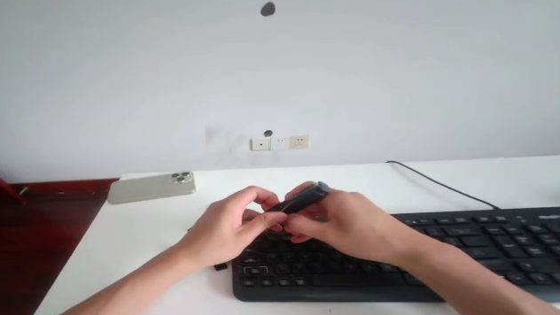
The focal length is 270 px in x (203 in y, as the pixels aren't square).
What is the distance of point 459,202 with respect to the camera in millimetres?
451

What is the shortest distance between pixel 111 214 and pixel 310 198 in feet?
1.087

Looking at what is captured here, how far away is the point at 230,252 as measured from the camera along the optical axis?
10.44 inches

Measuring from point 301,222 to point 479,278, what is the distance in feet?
0.466

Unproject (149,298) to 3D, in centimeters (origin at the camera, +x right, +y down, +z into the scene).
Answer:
(-12.2, 17.6, 21.4)

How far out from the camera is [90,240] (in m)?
0.342

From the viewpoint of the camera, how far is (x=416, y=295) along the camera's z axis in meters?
0.297

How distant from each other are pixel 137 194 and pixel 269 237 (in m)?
0.268

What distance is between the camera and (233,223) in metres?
0.278

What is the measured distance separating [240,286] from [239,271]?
1.01 inches

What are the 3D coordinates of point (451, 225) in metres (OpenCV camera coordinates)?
(0.207, 0.115, 0.387)

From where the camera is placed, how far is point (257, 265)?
31.2 centimetres

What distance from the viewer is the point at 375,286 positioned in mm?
300

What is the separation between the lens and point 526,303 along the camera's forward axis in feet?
0.731

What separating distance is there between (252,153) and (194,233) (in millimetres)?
1187

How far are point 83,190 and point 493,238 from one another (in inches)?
81.40

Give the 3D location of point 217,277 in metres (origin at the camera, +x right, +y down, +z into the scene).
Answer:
(-0.071, 0.189, 0.297)

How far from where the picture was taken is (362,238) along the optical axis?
0.856 feet
